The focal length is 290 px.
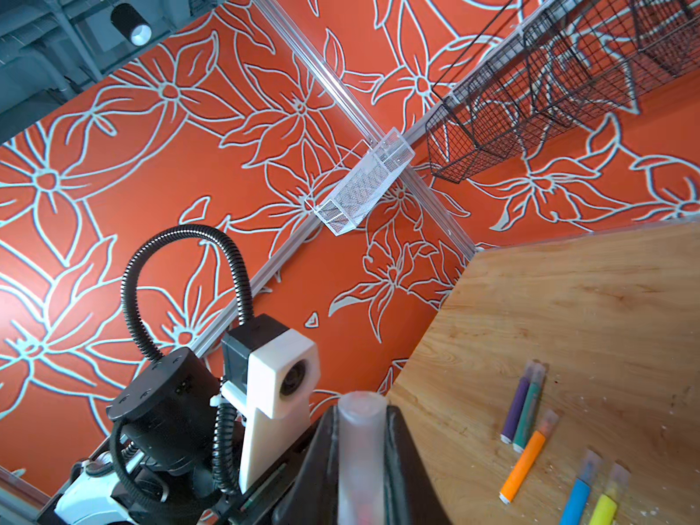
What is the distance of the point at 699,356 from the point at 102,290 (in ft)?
3.182

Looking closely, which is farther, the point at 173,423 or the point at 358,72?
the point at 358,72

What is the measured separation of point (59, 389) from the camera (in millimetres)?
593

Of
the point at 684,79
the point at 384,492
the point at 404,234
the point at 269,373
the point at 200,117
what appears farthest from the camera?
the point at 404,234

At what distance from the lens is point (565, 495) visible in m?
0.354

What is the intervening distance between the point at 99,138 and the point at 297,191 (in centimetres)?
42.0

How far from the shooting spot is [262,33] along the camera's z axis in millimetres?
771

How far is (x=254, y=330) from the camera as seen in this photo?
6.71 inches

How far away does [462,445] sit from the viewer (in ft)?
1.651

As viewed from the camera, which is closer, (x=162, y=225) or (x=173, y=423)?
(x=173, y=423)

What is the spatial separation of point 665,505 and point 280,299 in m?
0.681

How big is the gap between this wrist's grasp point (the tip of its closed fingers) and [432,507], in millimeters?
40

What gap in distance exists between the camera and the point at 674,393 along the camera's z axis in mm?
335

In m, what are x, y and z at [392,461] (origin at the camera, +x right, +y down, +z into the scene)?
(0.010, 0.044, 0.070)

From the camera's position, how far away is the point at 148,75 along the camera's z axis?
674 millimetres

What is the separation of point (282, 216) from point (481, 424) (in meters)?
0.600

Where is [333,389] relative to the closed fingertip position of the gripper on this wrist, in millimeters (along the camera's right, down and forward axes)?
(-45, 258, 673)

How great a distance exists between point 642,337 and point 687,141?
287mm

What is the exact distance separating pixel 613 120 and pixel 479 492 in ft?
1.935

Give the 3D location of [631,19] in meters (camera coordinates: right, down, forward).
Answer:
(0.371, -0.300, 0.361)

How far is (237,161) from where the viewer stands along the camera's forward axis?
0.728 metres

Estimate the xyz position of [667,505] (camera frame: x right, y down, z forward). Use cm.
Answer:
(31.9, 22.8, 28.7)

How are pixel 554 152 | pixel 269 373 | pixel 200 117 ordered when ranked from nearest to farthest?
pixel 269 373 < pixel 554 152 < pixel 200 117

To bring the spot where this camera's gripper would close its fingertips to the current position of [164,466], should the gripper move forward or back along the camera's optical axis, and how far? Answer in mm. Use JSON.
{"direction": "forward", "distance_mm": 119}

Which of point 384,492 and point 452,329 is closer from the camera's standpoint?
point 384,492

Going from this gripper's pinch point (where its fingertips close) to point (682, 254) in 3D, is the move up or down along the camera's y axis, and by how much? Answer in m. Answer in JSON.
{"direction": "up", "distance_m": 0.059}

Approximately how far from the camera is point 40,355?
58.6cm
